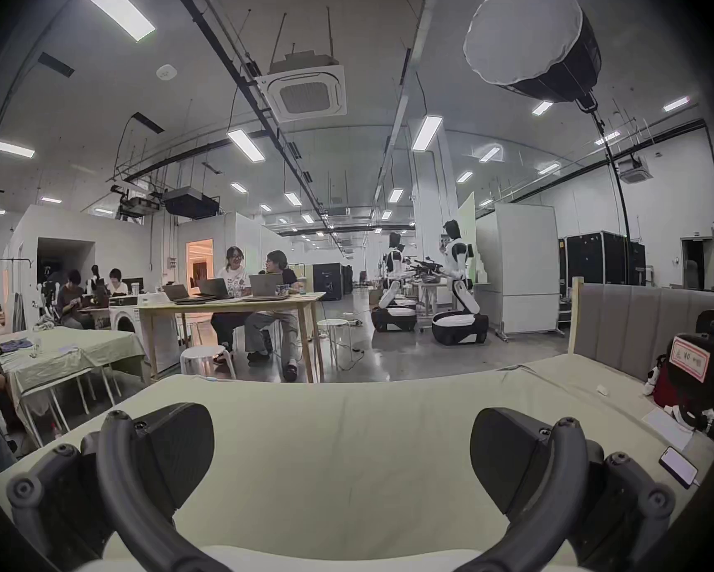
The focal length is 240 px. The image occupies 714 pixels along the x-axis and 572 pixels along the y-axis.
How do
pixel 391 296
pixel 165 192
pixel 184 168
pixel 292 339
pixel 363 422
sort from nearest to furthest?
1. pixel 363 422
2. pixel 292 339
3. pixel 391 296
4. pixel 165 192
5. pixel 184 168

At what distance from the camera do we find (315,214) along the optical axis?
8707 mm

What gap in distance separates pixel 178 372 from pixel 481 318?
11.463ft

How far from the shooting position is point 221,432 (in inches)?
19.53

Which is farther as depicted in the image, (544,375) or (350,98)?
(350,98)

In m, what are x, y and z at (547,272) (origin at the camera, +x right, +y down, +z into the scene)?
(2.594, -0.214, 2.554)

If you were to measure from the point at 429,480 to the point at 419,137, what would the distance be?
4.663 meters

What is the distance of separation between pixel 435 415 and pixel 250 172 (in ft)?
27.680

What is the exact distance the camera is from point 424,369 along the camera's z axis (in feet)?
6.789

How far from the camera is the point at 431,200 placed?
18.280 ft

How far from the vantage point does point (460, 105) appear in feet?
13.771

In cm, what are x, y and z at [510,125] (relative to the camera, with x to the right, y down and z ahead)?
(419.0, -434.4, 455.0)

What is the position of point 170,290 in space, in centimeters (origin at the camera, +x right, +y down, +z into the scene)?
(-184.9, 2.2, 187.1)

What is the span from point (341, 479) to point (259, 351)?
7.637 ft

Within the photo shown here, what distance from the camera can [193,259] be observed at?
641.7 cm

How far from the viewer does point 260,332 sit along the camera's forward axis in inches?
98.25

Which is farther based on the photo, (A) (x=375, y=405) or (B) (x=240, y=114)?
(B) (x=240, y=114)

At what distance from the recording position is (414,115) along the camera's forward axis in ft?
15.901

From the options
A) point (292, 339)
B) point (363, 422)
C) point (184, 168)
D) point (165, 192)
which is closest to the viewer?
point (363, 422)

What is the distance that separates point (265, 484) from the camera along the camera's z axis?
33.8 cm

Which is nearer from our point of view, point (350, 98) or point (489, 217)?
point (489, 217)

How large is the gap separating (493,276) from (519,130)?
5.296 meters

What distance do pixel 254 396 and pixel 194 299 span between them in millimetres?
1296
